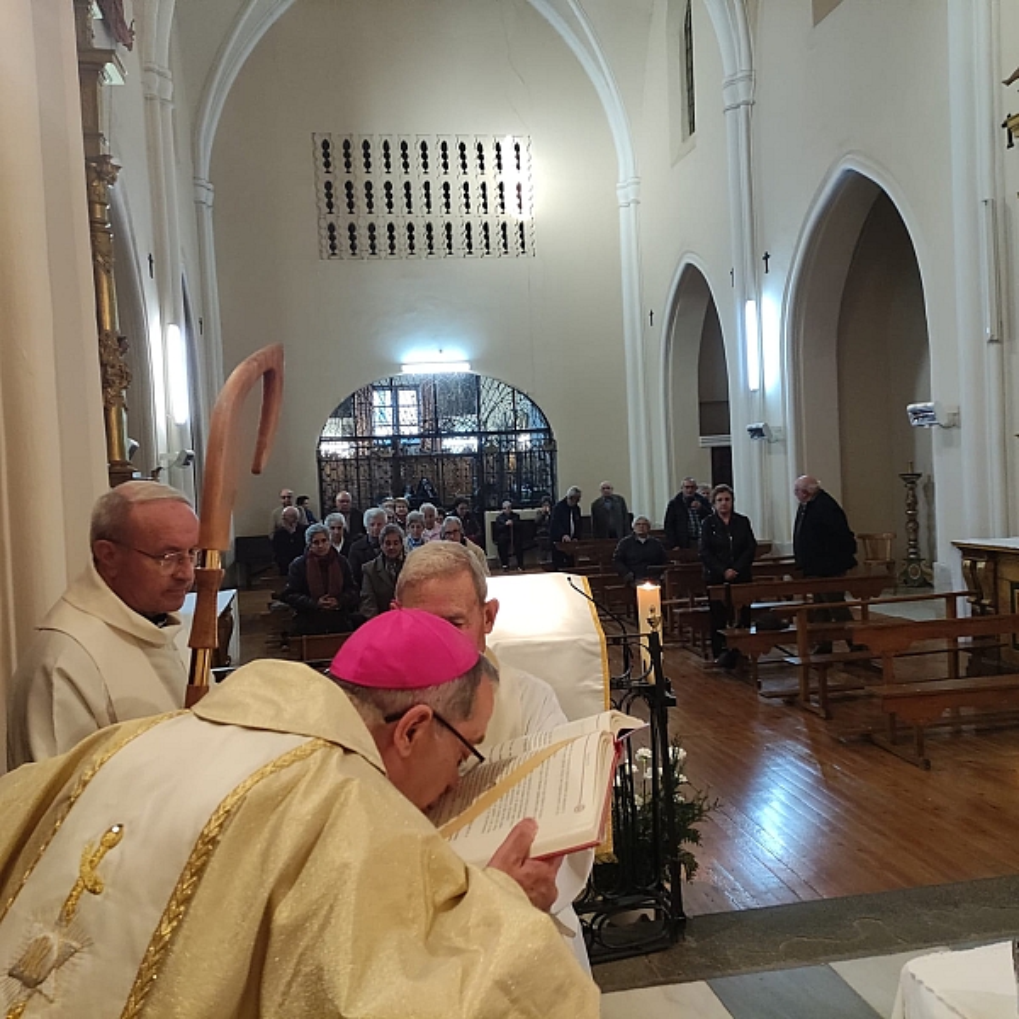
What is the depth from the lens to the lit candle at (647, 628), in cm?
306.8
